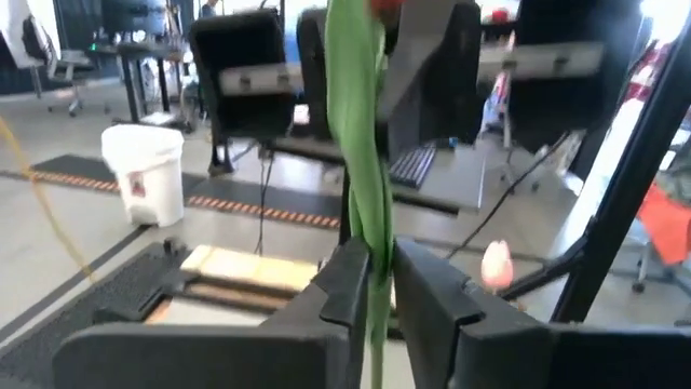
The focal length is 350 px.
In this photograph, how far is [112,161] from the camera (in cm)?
208.5

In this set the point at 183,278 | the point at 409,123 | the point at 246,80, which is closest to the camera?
the point at 409,123

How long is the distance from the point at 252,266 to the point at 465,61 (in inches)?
28.40

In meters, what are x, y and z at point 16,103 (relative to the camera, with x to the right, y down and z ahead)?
(-4.024, -1.152, 4.209)

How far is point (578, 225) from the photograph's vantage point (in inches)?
115.61

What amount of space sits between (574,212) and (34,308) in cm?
386.0

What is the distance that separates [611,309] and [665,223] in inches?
26.04

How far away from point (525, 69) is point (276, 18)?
0.110 metres

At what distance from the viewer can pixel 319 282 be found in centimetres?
7.4

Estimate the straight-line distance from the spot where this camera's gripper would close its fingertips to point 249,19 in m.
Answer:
0.117

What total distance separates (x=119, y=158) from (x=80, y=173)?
111.1cm

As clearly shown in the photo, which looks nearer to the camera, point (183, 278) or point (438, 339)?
point (438, 339)

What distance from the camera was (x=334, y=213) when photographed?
265.4cm

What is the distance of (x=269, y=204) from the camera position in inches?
105.75

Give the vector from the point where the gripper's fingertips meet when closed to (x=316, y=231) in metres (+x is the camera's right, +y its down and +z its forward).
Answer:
(-0.226, 0.213, 2.309)

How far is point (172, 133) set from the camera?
85.71 inches

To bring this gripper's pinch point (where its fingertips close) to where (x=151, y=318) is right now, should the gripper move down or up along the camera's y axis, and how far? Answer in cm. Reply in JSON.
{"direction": "down", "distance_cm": 19.5}

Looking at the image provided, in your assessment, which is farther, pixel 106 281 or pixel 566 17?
pixel 106 281

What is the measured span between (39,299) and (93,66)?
3.573 metres

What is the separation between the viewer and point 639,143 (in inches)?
16.67

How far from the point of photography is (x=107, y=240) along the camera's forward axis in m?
2.119

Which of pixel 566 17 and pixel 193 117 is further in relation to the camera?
pixel 193 117

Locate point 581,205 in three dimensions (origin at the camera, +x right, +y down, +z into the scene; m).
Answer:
(2.207, 0.073, 3.285)

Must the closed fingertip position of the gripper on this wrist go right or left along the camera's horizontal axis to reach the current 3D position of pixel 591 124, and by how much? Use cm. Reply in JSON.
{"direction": "right", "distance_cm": 9.6}

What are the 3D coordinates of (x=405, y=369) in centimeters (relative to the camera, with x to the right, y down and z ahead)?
(9.5, 28.3, 57.8)

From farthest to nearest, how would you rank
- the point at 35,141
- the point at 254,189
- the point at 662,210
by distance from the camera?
the point at 35,141
the point at 254,189
the point at 662,210

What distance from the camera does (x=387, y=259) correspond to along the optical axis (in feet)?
0.336
